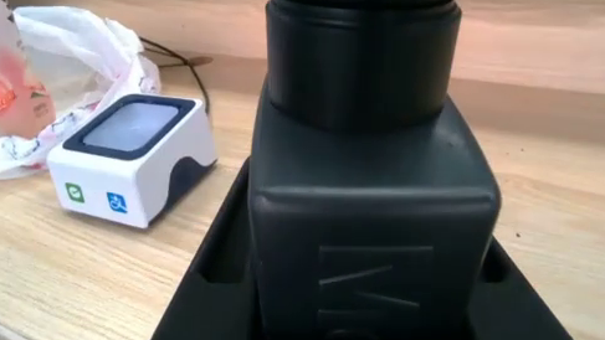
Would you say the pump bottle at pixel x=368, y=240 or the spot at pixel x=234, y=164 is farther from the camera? the spot at pixel x=234, y=164
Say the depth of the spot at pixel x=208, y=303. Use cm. 7.4 centimetres
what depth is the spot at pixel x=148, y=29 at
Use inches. 29.3 inches
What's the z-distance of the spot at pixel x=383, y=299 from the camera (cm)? 6.6 centimetres
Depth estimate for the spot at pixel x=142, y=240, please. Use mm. 321 millimetres
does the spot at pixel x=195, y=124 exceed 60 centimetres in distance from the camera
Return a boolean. false
